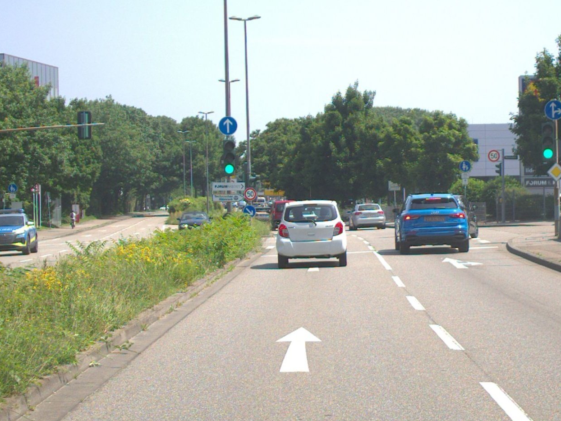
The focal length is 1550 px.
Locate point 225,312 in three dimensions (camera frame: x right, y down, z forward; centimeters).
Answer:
(-76, 139, 2129)

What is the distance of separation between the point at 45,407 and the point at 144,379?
194 cm

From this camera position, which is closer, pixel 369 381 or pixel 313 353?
pixel 369 381

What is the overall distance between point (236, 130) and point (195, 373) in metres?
35.4

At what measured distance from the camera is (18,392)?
1111 cm

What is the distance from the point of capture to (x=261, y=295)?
24.8 metres

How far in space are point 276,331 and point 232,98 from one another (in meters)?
30.9

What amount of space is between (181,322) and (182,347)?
11.5 feet

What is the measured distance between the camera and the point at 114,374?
544 inches

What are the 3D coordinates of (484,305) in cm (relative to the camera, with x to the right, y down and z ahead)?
(297, 138, 2242)

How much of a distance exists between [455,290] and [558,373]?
12477 mm

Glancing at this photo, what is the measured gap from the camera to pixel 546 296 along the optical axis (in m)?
24.1

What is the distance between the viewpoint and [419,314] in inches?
816

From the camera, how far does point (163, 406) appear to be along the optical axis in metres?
11.6

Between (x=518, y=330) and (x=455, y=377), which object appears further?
(x=518, y=330)

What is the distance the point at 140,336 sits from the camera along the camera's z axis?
668 inches

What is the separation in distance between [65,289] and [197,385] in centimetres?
460

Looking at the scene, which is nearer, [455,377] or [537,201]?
[455,377]

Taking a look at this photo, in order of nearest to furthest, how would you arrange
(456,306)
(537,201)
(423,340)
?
(423,340)
(456,306)
(537,201)

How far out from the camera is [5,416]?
10.3 metres

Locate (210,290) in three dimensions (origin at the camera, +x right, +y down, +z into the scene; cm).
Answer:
(-117, 133, 2571)

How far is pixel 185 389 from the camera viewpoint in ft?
41.1

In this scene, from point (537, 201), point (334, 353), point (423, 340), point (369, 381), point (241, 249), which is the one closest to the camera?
point (369, 381)
